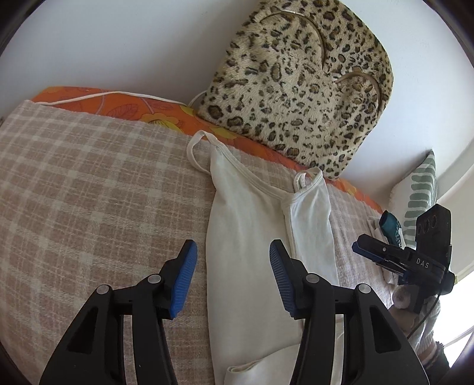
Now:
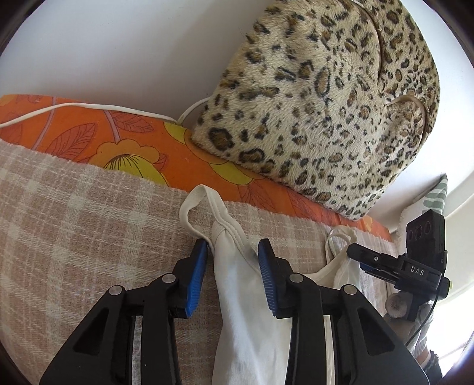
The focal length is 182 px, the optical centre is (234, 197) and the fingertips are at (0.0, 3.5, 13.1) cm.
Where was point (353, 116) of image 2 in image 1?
[305, 92]
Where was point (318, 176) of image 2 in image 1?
[285, 135]
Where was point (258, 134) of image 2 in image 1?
[237, 107]
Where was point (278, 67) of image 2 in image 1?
[246, 67]
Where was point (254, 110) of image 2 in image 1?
[233, 93]
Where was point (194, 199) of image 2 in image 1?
[198, 136]
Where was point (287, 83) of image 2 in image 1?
[253, 76]
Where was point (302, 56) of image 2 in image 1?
[260, 58]
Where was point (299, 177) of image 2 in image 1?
[270, 135]
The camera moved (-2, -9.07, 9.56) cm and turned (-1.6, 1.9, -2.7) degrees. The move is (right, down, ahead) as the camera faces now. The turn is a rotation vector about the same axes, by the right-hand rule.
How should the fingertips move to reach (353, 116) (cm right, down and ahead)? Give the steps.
Same point in image 1: (305, 92)
Lens distortion: too large to triangulate
Depth by eye ~ 17.4 cm
Right of the camera ~ 14.8 cm
Down from the camera ~ -10.0 cm
From the fingertips = (right, down, depth) - fingertips = (14.8, -10.0, 17.4) - (0.0, 3.5, 13.1) = (14.8, -13.5, 4.3) cm
Is that point where the fingertips would close? no
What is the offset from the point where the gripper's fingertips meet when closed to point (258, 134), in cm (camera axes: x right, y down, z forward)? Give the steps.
Same point in image 1: (237, 107)
Lens distortion: too large to triangulate
Depth by eye ~ 17.2 cm
Right of the camera ~ 2.4 cm
Down from the camera ~ -6.3 cm
From the fingertips = (right, down, depth) - fingertips = (2.4, -6.3, 17.2) - (0.0, 3.5, 13.1) = (2.4, -9.8, 4.1) cm
Is that point where the fingertips would close? no
